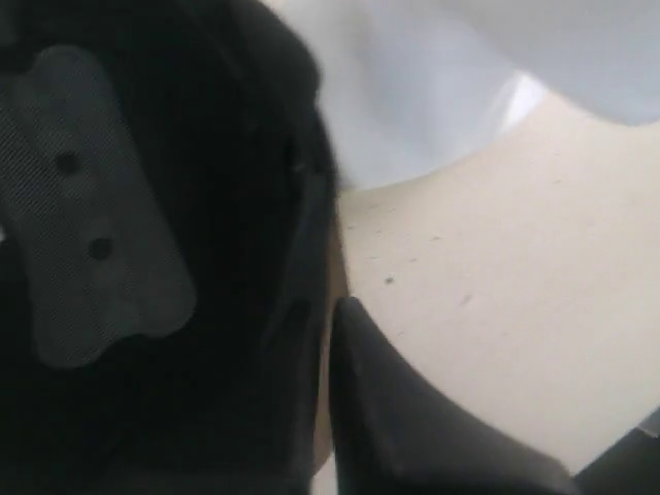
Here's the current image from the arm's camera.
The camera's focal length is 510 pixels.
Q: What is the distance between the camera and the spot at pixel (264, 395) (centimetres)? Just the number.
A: 7.4
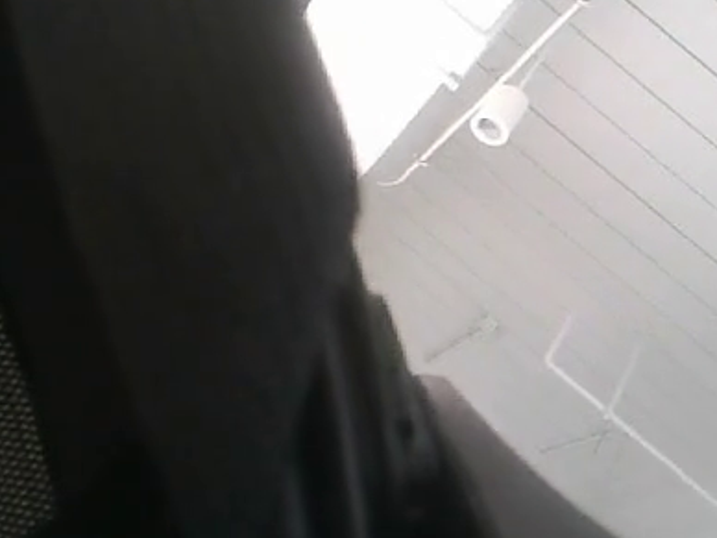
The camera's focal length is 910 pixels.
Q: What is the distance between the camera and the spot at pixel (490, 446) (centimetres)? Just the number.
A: 9.7
